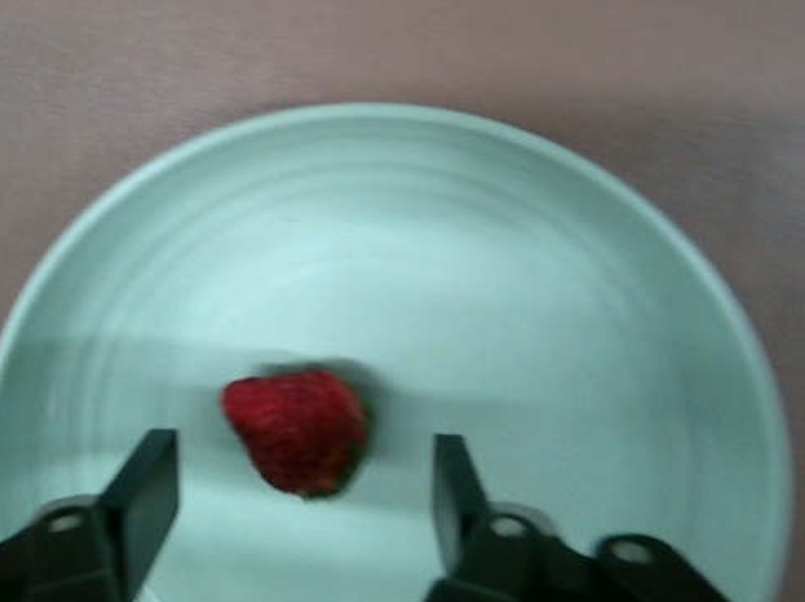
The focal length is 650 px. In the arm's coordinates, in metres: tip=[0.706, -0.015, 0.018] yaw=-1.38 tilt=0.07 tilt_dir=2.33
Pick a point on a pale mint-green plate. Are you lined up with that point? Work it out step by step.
Pale mint-green plate: at (523, 310)
Spot straight below the gripper: (305, 484)
Gap right in the image ≈ 0.057 m
Gap up in the image ≈ 0.042 m
Image right, in the arm's axes = (cos(yaw), sin(yaw)) = (cos(-1.38), sin(-1.38)) = (0.190, -0.982)
Image up, in the arm's axes = (-sin(yaw), cos(yaw)) = (0.982, 0.190)
Move = gap right × image right + gap up × image up = 0.057 × (0.190, -0.982) + 0.042 × (0.982, 0.190) = (0.052, -0.048) m
Goal = tip + move = (0.706, -0.015) + (0.052, -0.048) = (0.758, -0.063) m
Length of the move = √(0.052² + (-0.048)²) = 0.071 m
Lined up (within 0.02 m)? 0.071 ≥ 0.02, so no
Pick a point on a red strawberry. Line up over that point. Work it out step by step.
Red strawberry: at (301, 425)
Spot straight below the gripper: (305, 484)
Gap right in the image ≈ -0.001 m
Gap up in the image ≈ 0.015 m
Image right, in the arm's axes = (cos(yaw), sin(yaw)) = (cos(-1.38), sin(-1.38)) = (0.190, -0.982)
Image up, in the arm's axes = (-sin(yaw), cos(yaw)) = (0.982, 0.190)
Move = gap right × image right + gap up × image up = -0.001 × (0.190, -0.982) + 0.015 × (0.982, 0.190) = (0.015, 0.004) m
Goal = tip + move = (0.706, -0.015) + (0.015, 0.004) = (0.721, -0.011) m
Length of the move = √(0.015² + 0.004²) = 0.016 m
Lined up before the move (within 0.02 m)? 0.016 < 0.02, so yes
